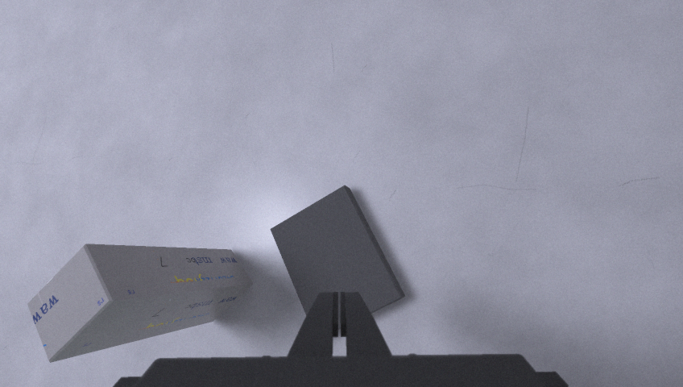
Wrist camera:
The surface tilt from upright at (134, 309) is 0 deg.
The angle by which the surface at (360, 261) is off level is 0 deg.
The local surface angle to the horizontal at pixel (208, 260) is 90 deg.
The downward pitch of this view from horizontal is 69 deg.
